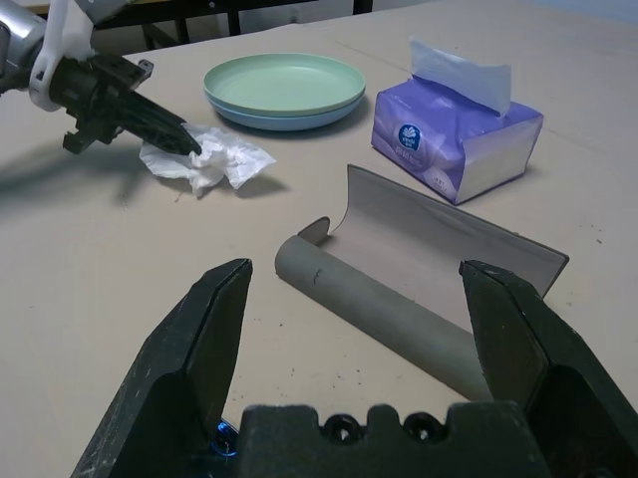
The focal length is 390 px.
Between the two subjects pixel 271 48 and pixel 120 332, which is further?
pixel 271 48

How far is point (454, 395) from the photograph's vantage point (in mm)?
209

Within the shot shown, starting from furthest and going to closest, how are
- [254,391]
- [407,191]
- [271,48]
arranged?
[271,48] > [407,191] > [254,391]

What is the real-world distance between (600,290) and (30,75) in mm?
434

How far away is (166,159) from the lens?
0.334 meters

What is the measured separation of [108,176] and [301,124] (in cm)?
19.1

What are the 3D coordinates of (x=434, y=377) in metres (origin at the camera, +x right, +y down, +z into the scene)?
(0.065, 0.078, 0.216)

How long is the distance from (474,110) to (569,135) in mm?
190

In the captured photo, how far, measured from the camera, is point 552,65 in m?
0.624

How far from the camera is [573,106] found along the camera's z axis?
50.5cm

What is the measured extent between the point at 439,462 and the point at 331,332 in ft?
0.610

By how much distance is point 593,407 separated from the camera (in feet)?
0.223

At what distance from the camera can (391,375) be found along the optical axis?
0.217m

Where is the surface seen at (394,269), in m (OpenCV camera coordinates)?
(0.054, 0.022, 0.271)

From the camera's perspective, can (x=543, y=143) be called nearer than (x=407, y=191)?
No

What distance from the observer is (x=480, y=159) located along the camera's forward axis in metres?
0.320

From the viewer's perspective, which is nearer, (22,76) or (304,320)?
(304,320)

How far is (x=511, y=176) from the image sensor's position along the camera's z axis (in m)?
0.363

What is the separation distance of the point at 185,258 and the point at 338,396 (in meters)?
0.144

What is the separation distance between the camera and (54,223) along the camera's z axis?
0.299 meters

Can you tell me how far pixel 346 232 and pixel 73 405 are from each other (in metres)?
0.198

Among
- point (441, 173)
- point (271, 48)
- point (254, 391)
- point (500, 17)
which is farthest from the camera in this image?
point (500, 17)

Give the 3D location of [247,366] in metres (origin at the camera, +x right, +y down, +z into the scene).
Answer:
(-0.038, 0.072, 0.217)
